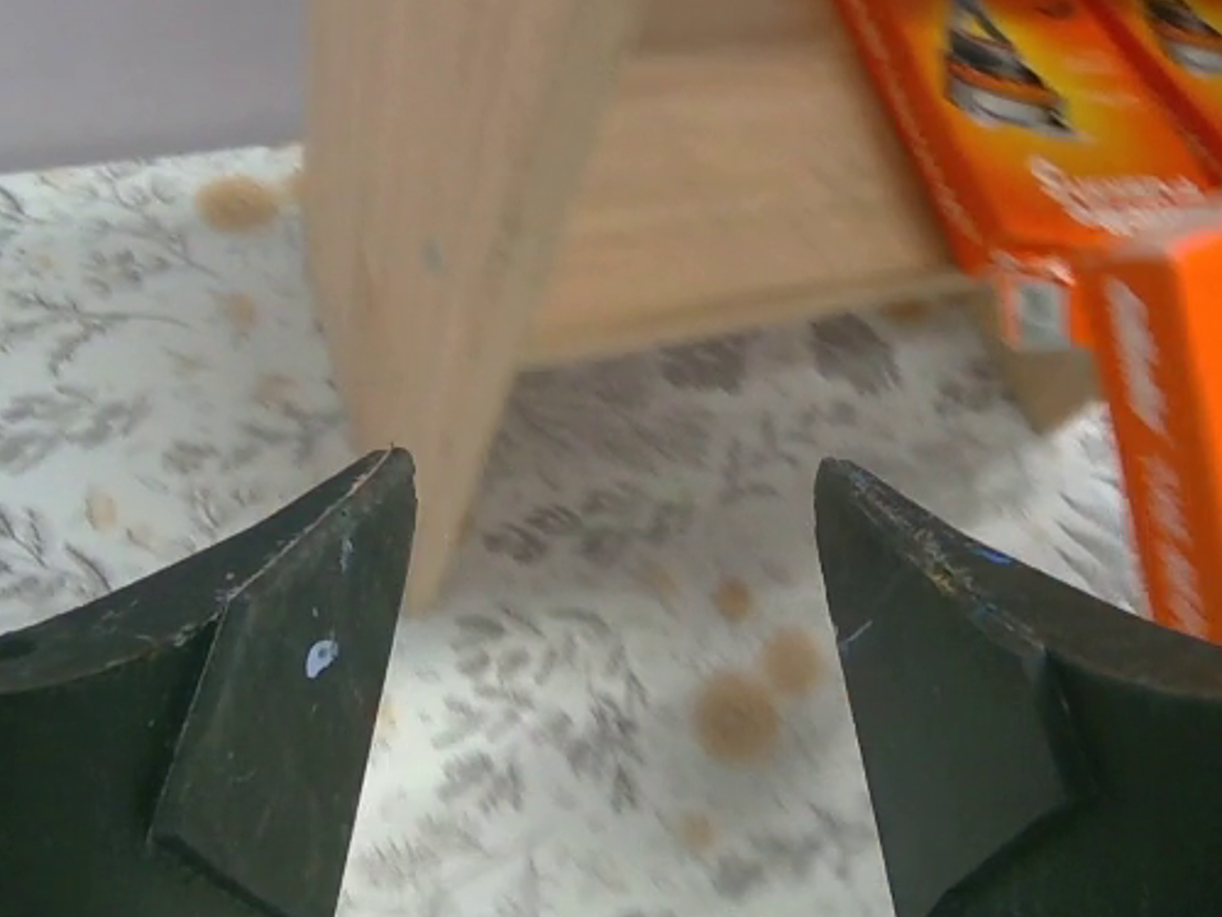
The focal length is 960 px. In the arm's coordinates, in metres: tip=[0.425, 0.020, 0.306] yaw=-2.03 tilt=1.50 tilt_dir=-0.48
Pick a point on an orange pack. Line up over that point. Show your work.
Orange pack: pixel (1218, 57)
Where the gripper would land: (426, 817)
Offset right in the image ≈ 0.257 m
Offset up in the image ≈ 0.249 m
Image right, in the arm's axes = (cos(yaw), sin(yaw)) = (cos(-2.03), sin(-2.03)) = (-0.443, -0.896)
Image up, in the arm's axes = (-sin(yaw), cos(yaw)) = (0.896, -0.443)
Move = offset right × image right + offset up × image up = 0.257 × (-0.443, -0.896) + 0.249 × (0.896, -0.443) = (0.109, -0.341) m
Goal = tip + move = (0.425, 0.020) + (0.109, -0.341) = (0.534, -0.321) m
Distance to move = √(0.109² + (-0.341)²) = 0.358 m
Already lined up (within 0.02 m)? 0.358 ≥ 0.02, so no
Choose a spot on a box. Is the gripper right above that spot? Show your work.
Box: pixel (1044, 145)
Where the gripper would land: (426, 817)
Offset right in the image ≈ 0.155 m
Offset up in the image ≈ 0.168 m
Image right, in the arm's axes = (cos(yaw), sin(yaw)) = (cos(-2.03), sin(-2.03)) = (-0.443, -0.896)
Image up, in the arm's axes = (-sin(yaw), cos(yaw)) = (0.896, -0.443)
Move = offset right × image right + offset up × image up = 0.155 × (-0.443, -0.896) + 0.168 × (0.896, -0.443) = (0.082, -0.213) m
Goal = tip + move = (0.425, 0.020) + (0.082, -0.213) = (0.507, -0.193) m
Distance to move = √(0.082² + (-0.213)²) = 0.228 m
Lined up (within 0.02 m)? 0.228 ≥ 0.02, so no
